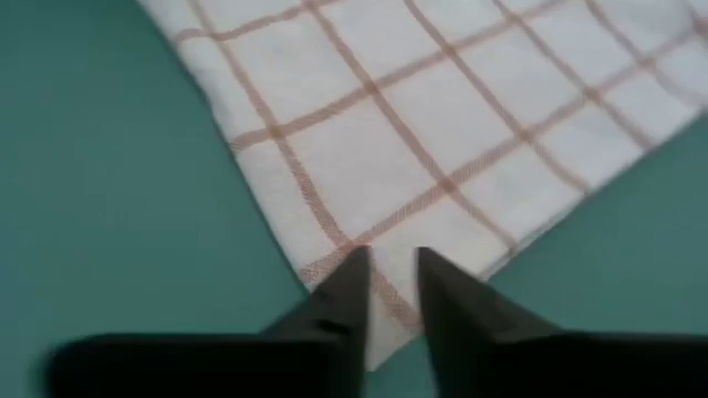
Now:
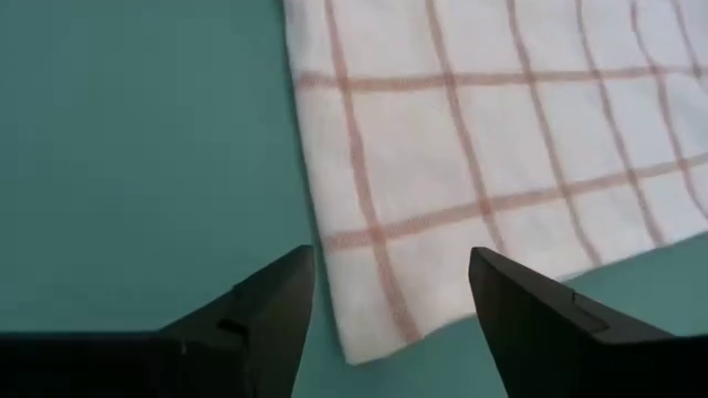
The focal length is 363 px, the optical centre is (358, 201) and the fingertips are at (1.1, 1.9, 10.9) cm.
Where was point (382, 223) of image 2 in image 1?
[352, 239]
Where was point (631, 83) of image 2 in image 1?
[558, 11]
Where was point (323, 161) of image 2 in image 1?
[279, 208]
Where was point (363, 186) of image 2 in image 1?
[323, 215]
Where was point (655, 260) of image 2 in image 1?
[653, 166]
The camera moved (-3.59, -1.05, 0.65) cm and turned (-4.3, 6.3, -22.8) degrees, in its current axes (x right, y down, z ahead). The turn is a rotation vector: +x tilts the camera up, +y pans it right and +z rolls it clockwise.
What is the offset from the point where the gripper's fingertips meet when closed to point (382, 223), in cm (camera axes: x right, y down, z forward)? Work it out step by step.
In image 1: (352, 239)
Lens distortion: small
Without the rotation = (352, 239) rotated by (4.3, -6.3, 22.8) degrees = (304, 199)
Disparity in x = 304 - 382 = -78 px
Pixels from centre = 304 - 358 = -54 px
Depth = (focal length × move right - pixels from centre × move ahead) / disparity = (363 × (-3.59) - (-54) × 0.65) / (-78) = (-1303.17 - (-35.1)) / (-78) = -1268.07 / (-78) = 16.3 cm
Right of the camera = (x - centre x) × depth / focal length = (382 - 358) × 16.3 / 363 = 1.1 cm
Down from the camera = (y - centre y) × depth / focal length = (223 - 201) × 16.3 / 363 = 1.0 cm
Offset = (right, down, depth) - fingertips = (1.1, 1.0, 16.3) - (1.1, 1.9, 10.9) = (0.0, -0.9, 5.4) cm
Is that point where the fingertips would close? no
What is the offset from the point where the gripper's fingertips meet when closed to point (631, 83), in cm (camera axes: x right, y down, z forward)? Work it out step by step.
In image 1: (558, 11)
Lens distortion: small
Without the rotation = (558, 11) rotated by (4.3, -6.3, 22.8) degrees = (575, 73)
Disparity in x = 575 - 631 = -56 px
Pixels from centre = 575 - 358 = 217 px
Depth = (focal length × move right - pixels from centre × move ahead) / disparity = (363 × (-3.59) - 217 × 0.65) / (-56) = (-1303.17 - 141.05) / (-56) = -1444.22 / (-56) = 25.8 cm
Right of the camera ≈ 19.7 cm
Down from the camera ≈ -8.5 cm
Offset = (right, down, depth) - fingertips = (19.7, -8.5, 25.8) - (1.1, 1.9, 10.9) = (18.6, -10.4, 14.9) cm
Is that point where the fingertips would close? no
